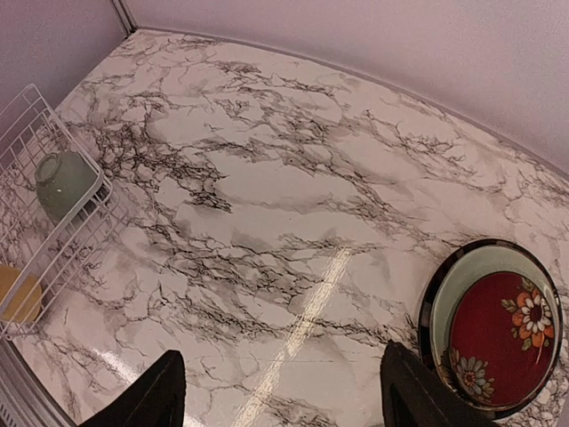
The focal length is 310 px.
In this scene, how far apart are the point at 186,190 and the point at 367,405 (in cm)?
36.3

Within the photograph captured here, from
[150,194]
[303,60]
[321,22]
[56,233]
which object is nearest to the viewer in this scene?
[56,233]

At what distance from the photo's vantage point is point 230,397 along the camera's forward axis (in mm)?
303

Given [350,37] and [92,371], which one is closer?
[92,371]

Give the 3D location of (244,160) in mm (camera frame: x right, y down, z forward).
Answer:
(-47, -73, 435)

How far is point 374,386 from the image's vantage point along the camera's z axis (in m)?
0.293

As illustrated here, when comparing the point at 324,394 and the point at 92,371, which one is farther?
the point at 92,371

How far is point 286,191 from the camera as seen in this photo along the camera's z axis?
0.406m

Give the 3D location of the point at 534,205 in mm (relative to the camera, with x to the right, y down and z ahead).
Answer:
(398, -10, 357)

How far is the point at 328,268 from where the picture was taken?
0.357 meters

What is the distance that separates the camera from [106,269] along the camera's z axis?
38.3 centimetres

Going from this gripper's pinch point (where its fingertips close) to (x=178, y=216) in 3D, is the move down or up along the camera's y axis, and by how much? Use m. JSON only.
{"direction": "up", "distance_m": 0.045}

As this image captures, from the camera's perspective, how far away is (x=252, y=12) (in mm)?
506

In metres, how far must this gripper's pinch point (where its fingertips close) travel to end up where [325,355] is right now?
0.252

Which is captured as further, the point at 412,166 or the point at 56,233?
the point at 412,166

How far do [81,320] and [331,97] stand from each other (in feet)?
1.681

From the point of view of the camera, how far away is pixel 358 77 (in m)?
0.487

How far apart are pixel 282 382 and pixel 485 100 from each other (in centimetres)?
50.8

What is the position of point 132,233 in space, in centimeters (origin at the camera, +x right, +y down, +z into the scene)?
(-20.5, 3.1, 40.3)

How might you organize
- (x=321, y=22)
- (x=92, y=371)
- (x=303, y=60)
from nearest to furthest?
(x=92, y=371) → (x=321, y=22) → (x=303, y=60)

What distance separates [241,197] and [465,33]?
0.403m

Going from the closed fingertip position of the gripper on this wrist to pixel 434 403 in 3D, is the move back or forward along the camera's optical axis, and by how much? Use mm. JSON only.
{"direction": "back", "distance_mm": 37}

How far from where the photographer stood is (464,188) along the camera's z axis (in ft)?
1.254

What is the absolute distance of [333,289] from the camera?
0.346 meters

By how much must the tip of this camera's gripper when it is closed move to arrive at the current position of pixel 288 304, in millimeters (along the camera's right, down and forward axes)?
(12, 56, 250)

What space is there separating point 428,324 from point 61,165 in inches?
20.68

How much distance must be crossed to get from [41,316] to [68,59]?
0.631 metres
